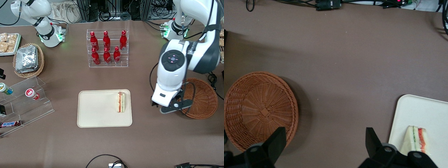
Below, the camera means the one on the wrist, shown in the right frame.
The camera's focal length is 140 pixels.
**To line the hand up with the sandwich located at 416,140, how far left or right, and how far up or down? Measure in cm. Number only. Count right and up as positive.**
24.7, -14.4

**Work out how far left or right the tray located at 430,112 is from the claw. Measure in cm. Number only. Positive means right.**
30.4

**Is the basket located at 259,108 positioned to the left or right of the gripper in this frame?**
left

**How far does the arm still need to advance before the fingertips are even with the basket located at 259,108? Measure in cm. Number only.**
33.2

